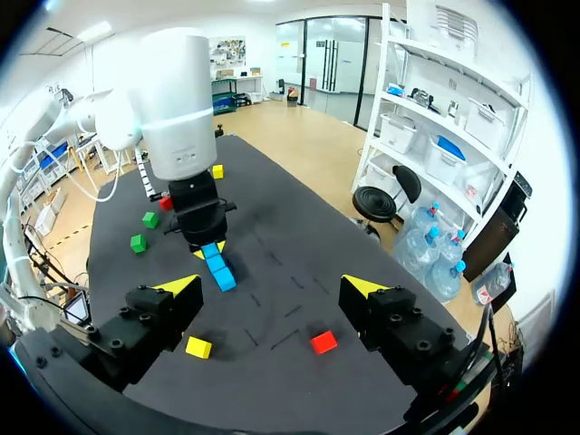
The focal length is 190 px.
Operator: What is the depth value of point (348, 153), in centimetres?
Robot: 226.3 cm
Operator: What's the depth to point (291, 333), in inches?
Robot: 10.9 in
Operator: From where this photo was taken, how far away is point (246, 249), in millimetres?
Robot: 400 mm
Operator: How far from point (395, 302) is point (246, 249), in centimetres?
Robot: 35.8 cm
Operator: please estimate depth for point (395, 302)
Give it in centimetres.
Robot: 6.4 cm
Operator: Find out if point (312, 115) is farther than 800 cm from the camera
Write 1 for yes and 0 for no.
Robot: 0
